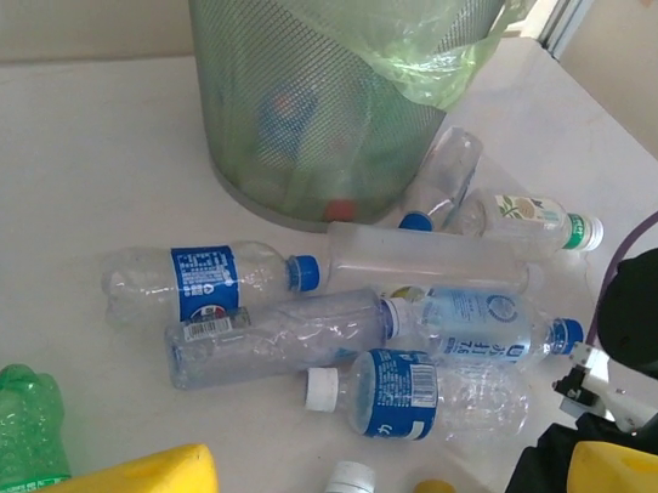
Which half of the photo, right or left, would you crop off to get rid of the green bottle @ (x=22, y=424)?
left
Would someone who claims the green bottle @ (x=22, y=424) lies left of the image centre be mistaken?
no
